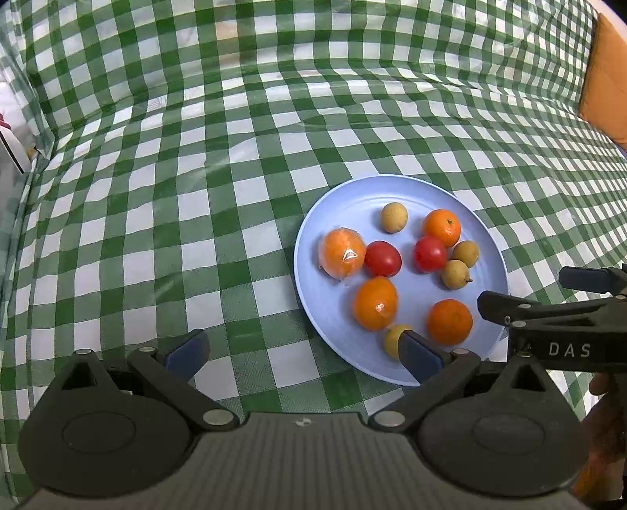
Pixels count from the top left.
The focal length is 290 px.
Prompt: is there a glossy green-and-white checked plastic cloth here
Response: Yep.

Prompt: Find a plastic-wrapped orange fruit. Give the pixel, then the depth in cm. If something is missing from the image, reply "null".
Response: (342, 253), 22 cm

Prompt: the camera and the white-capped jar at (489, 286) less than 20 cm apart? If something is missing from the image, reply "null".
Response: null

